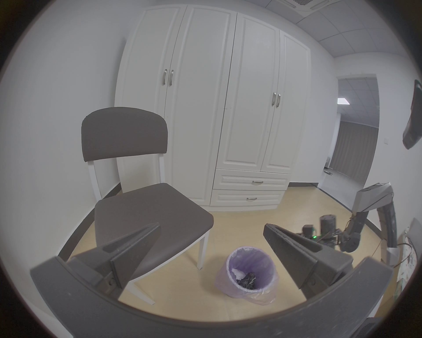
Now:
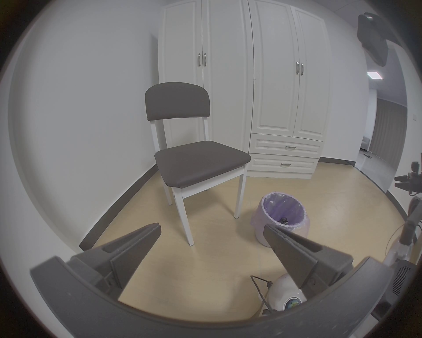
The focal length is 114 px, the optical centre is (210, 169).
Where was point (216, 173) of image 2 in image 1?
[168, 257]
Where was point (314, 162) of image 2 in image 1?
[281, 194]
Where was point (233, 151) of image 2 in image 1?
[193, 208]
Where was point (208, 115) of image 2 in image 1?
[164, 151]
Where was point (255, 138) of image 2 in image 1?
[220, 174]
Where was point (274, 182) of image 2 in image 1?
[239, 216]
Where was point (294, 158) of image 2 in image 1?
[260, 192]
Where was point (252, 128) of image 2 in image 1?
[218, 163]
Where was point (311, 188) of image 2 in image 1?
[278, 220]
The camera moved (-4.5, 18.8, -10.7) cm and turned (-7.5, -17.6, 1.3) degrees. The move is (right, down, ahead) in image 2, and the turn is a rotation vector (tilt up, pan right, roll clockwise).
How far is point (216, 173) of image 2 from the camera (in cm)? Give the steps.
Same point in image 1: (168, 257)
Lens distortion: too large to triangulate
Estimated depth ≈ 40.5 cm
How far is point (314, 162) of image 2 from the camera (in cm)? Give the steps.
Same point in image 1: (281, 194)
Lens distortion: too large to triangulate
Estimated depth ≈ 93.7 cm
